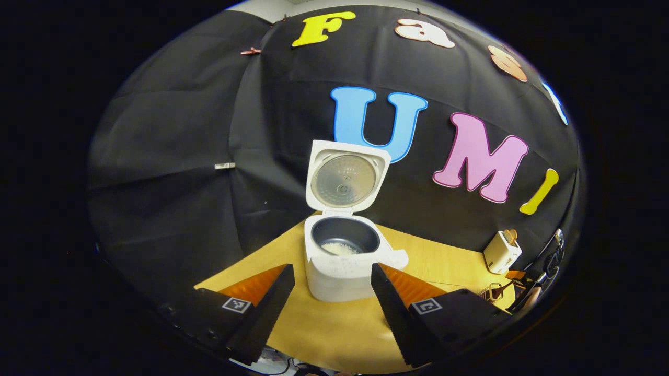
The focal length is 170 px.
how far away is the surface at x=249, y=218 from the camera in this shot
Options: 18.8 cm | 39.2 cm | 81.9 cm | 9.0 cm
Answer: 81.9 cm
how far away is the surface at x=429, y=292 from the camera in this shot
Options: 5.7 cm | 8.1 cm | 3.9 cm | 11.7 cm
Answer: 8.1 cm
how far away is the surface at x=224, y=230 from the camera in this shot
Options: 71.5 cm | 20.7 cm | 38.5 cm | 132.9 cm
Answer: 71.5 cm
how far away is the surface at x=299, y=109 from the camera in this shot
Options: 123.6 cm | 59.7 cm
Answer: 59.7 cm
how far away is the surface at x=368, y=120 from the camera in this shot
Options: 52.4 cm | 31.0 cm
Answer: 52.4 cm
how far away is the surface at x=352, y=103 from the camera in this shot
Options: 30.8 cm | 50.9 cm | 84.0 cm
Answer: 50.9 cm
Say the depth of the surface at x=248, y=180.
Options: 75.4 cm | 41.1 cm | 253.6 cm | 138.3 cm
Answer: 75.4 cm
